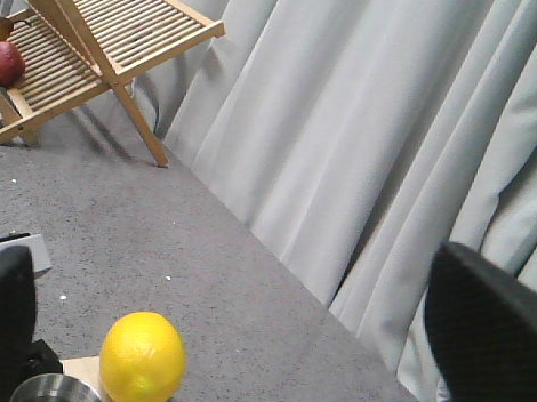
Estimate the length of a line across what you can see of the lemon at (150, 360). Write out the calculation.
True size: about 6.3 cm
Edge pixels: (101, 360), (185, 360)
Size in pixels = 185 - 101 = 84 px
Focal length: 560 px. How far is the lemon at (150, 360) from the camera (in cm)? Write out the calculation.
Distance from the camera = focal length * true size / size in pixels = 560 * 6.3 / 84 = 42.0 cm
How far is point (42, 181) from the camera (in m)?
0.760
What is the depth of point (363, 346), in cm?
69.6
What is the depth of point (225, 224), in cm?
86.4
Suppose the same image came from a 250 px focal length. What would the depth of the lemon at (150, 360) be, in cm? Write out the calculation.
Distance from the camera = focal length * true size / size in pixels = 250 * 6.3 / 84 = 18.8 cm
